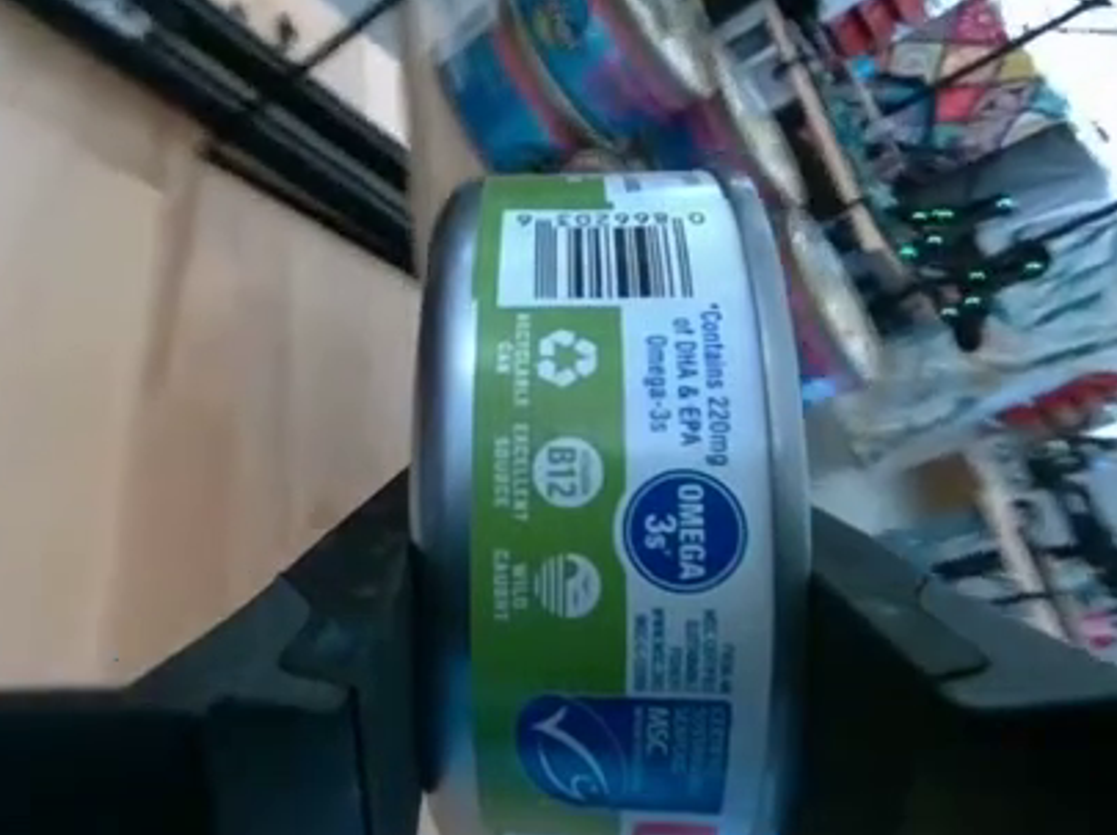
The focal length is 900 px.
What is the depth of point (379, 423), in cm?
48.3
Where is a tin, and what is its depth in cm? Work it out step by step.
Position in the image: (610, 464)
Edge pixels: (412, 516), (806, 516)
Size in pixels = 806 - 412 = 394 px
Real size: about 3.5 cm
Depth = focal length * real size / size in pixels = 900 * 3.5 / 394 = 8.0 cm
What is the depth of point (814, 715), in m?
0.074
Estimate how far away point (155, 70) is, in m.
0.438
